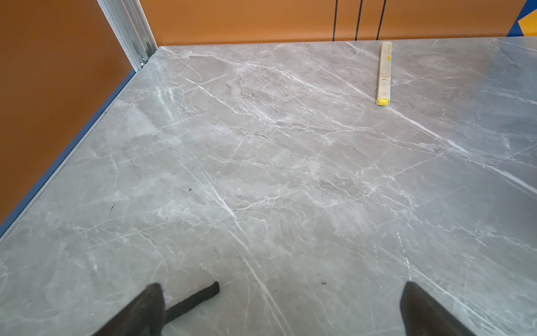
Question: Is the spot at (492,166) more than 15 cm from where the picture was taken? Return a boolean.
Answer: True

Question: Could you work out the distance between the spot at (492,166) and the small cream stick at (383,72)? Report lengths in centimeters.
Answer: 15.0 cm

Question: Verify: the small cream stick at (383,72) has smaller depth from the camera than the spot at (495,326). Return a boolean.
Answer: False

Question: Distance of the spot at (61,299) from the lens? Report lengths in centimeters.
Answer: 18.0 cm

